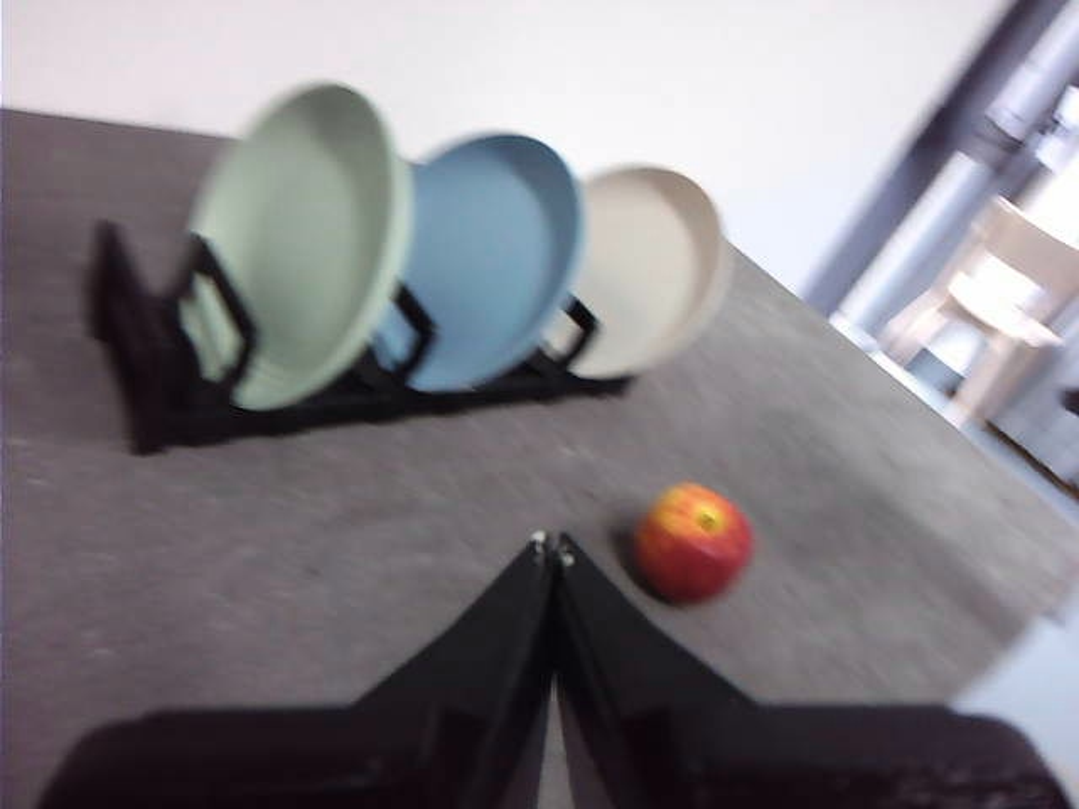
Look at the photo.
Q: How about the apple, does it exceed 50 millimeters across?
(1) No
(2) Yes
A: (2) Yes
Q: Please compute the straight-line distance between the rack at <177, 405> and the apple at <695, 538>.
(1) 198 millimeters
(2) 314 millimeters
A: (2) 314 millimeters
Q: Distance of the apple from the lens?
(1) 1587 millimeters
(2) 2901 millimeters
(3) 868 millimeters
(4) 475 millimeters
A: (4) 475 millimeters
